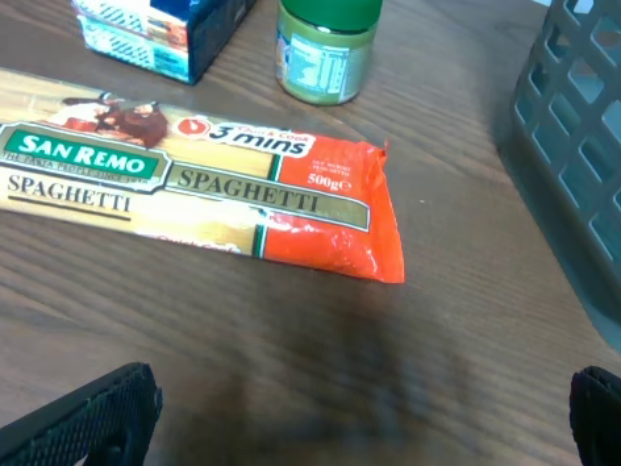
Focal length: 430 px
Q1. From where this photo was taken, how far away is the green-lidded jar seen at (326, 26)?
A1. roughly 26.2 centimeters

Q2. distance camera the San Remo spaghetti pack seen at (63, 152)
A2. roughly 20.4 centimeters

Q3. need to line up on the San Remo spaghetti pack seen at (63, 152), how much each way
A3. 14.5 centimeters to the left, 1.9 centimeters up

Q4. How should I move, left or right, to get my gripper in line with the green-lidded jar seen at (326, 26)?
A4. left

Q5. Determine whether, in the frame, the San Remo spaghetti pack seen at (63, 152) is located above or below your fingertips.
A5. above

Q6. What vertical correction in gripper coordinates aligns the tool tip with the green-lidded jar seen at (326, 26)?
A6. 7.3 centimeters up

